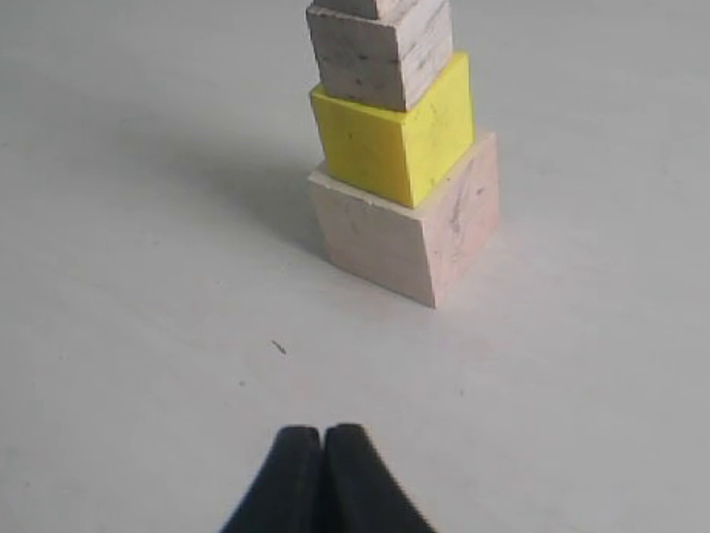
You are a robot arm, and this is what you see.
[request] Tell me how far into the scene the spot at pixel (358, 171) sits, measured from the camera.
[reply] 41.4 cm
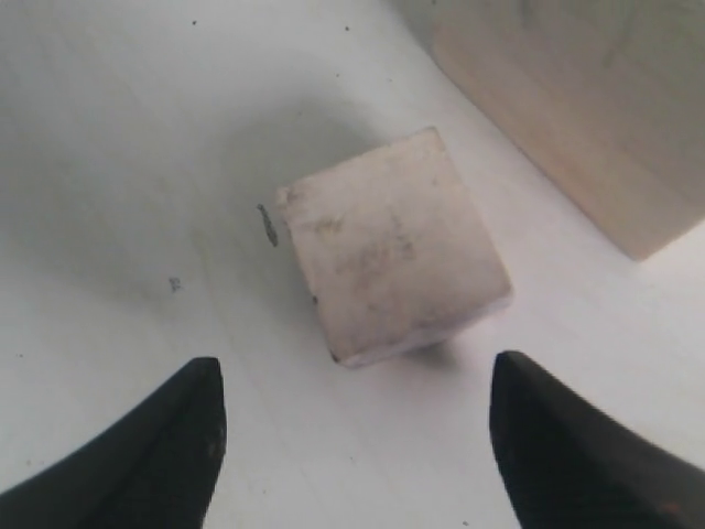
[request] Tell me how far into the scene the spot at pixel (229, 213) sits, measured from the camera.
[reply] 16.2 cm
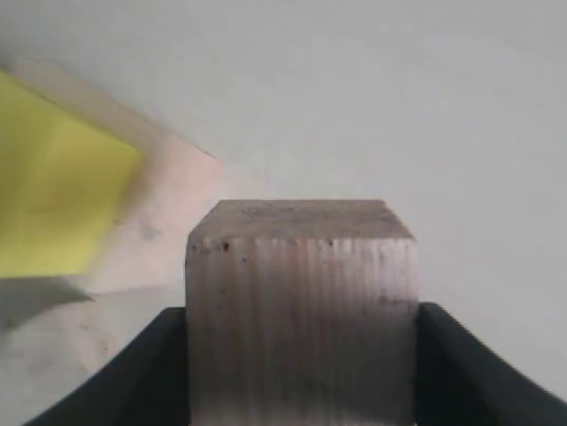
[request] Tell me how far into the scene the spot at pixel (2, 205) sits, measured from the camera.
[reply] 17.4 cm
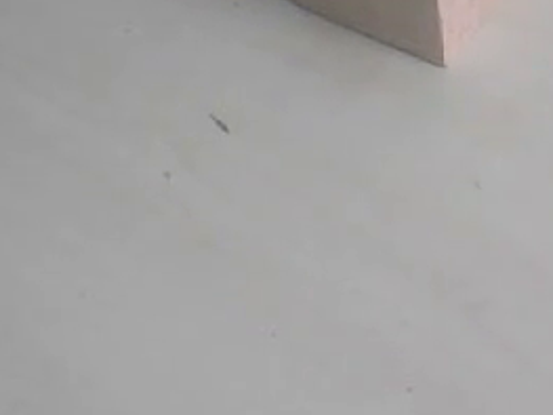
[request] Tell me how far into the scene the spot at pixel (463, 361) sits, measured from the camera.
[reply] 36.5 cm
